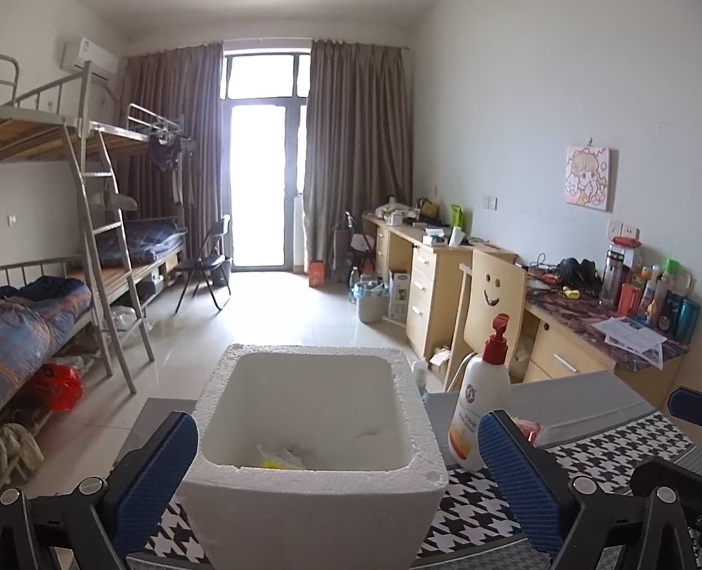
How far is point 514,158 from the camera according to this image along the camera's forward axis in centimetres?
187.0

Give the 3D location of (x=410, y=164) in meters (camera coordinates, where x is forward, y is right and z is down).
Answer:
(3.658, 0.678, -1.370)

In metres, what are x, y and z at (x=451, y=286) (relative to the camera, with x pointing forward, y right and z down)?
(1.869, 0.568, 0.001)

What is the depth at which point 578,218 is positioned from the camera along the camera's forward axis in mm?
1392

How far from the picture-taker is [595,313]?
3.128 feet

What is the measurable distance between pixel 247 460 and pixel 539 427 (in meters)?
0.394

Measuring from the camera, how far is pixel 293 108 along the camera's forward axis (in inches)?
135.01

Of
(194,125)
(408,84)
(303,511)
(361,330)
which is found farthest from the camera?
(408,84)

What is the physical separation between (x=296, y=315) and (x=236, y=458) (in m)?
2.511

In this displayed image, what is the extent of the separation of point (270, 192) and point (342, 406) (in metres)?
3.637

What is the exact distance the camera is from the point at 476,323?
136.2 cm

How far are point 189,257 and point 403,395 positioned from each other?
367.9 centimetres

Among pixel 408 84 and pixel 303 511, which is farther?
pixel 408 84

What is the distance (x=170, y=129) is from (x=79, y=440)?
2698 mm

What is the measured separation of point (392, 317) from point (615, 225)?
182.6 cm

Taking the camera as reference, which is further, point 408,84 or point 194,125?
point 408,84

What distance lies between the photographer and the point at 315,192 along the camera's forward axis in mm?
3590

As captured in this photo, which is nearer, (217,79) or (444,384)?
(444,384)

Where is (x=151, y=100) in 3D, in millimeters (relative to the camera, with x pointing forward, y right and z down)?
(2921, -2187, -2140)

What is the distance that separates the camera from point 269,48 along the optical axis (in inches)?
121.36

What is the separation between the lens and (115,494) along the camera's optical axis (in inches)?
2.19

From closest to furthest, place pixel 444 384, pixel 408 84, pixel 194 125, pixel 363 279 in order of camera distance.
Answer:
pixel 444 384
pixel 363 279
pixel 194 125
pixel 408 84

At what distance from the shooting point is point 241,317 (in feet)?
8.597
